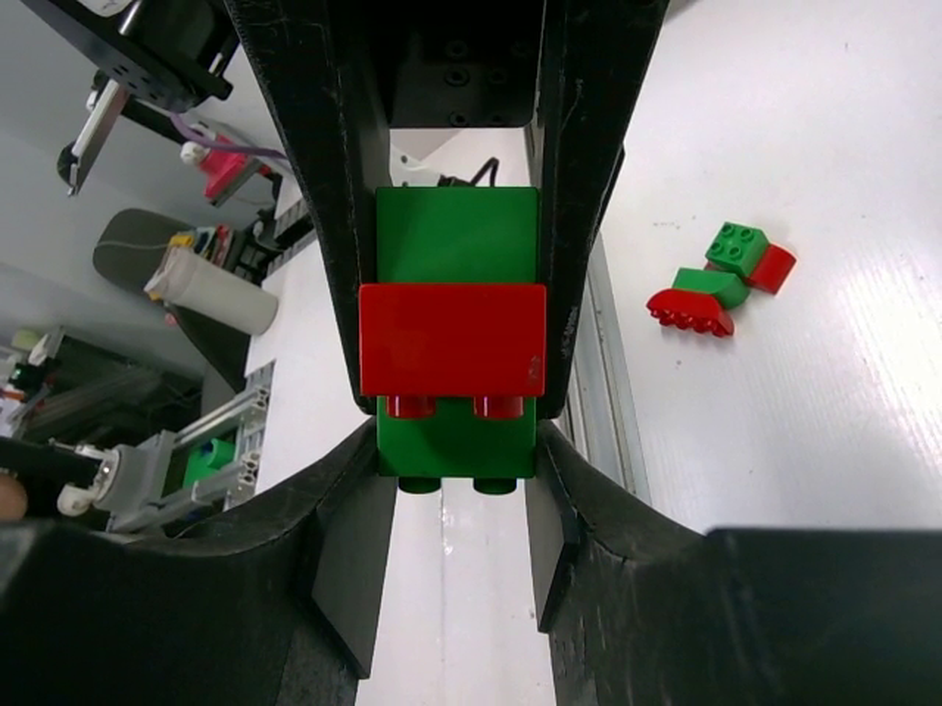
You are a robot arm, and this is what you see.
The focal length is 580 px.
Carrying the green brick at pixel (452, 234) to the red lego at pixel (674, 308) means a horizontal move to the right in the frame.
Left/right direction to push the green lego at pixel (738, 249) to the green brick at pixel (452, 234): left.
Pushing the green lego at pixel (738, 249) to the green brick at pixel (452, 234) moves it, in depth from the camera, closer
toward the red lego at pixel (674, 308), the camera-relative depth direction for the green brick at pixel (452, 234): farther
